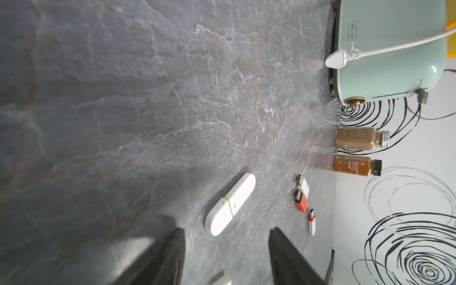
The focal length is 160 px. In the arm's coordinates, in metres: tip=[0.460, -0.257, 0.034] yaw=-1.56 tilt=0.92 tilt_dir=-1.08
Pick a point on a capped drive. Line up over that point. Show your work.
Capped drive: at (230, 204)
Going straight down, the gripper lands at: (204, 221)
Offset right in the picture ≈ 0.022 m
Offset up in the picture ≈ 0.006 m
Picture right, in the arm's axes = (cos(yaw), sin(yaw)) = (cos(-1.56), sin(-1.56)) = (0.011, -1.000)
Picture up, in the arm's axes = (-sin(yaw), cos(yaw)) = (1.000, 0.011)
Move = offset right × picture right + offset up × picture up = 0.022 × (0.011, -1.000) + 0.006 × (1.000, 0.011) = (0.006, -0.022) m
New position = tip + move = (0.460, -0.257) + (0.006, -0.022) = (0.466, -0.279) m
Distance to move = √(0.006² + (-0.022)²) = 0.023 m
Lined up to begin with (within 0.02 m)? 0.023 ≥ 0.02, so no
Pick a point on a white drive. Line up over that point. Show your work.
White drive: at (303, 185)
Going straight down, the gripper lands at: (204, 221)
Offset right in the picture ≈ 0.202 m
Offset up in the picture ≈ -0.026 m, ignoring height (the point only appears above the landing spot because of the viewpoint)
Picture right, in the arm's axes = (cos(yaw), sin(yaw)) = (cos(-1.56), sin(-1.56)) = (0.011, -1.000)
Picture up, in the arm's axes = (-sin(yaw), cos(yaw)) = (1.000, 0.011)
Move = offset right × picture right + offset up × picture up = 0.202 × (0.011, -1.000) + (-0.026) × (1.000, 0.011) = (-0.024, -0.202) m
New position = tip + move = (0.460, -0.257) + (-0.024, -0.202) = (0.436, -0.459) m
Distance to move = √((-0.024)² + (-0.202)²) = 0.203 m
Lined up to begin with (within 0.02 m)? 0.203 ≥ 0.02, so no
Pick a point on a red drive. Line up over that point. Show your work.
Red drive: at (301, 201)
Going straight down, the gripper lands at: (204, 221)
Offset right in the picture ≈ 0.190 m
Offset up in the picture ≈ -0.047 m, ignoring height (the point only appears above the landing spot because of the viewpoint)
Picture right, in the arm's axes = (cos(yaw), sin(yaw)) = (cos(-1.56), sin(-1.56)) = (0.011, -1.000)
Picture up, in the arm's axes = (-sin(yaw), cos(yaw)) = (1.000, 0.011)
Move = offset right × picture right + offset up × picture up = 0.190 × (0.011, -1.000) + (-0.047) × (1.000, 0.011) = (-0.045, -0.191) m
New position = tip + move = (0.460, -0.257) + (-0.045, -0.191) = (0.415, -0.448) m
Distance to move = √((-0.045)² + (-0.191)²) = 0.196 m
Lined up to begin with (within 0.02 m)? 0.196 ≥ 0.02, so no
